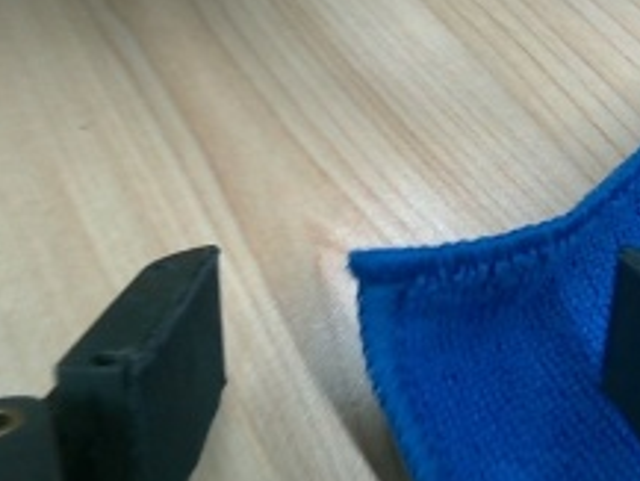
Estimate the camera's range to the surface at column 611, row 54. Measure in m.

approx. 0.150 m

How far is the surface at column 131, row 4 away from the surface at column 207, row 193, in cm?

approx. 6.4 cm

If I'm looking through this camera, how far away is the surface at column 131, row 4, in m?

approx. 0.169 m

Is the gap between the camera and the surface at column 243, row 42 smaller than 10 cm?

no

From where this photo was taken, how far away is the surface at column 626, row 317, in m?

approx. 0.086 m

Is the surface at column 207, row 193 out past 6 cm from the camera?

yes

